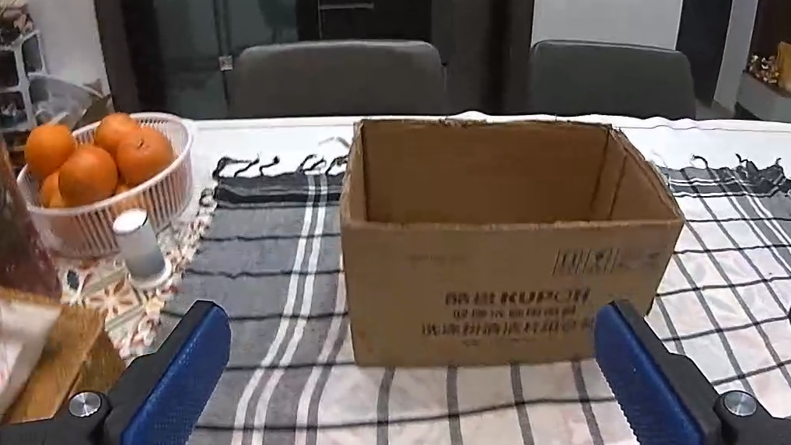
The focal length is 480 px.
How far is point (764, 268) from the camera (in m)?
0.444
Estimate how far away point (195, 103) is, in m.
1.749
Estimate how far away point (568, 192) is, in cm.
44.4
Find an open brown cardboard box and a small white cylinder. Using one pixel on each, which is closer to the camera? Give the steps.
Open brown cardboard box: at (507, 243), depth ≈ 29.1 cm
Small white cylinder: at (140, 247), depth ≈ 41.0 cm
Comparison: 29.1 < 41.0
Answer: open brown cardboard box
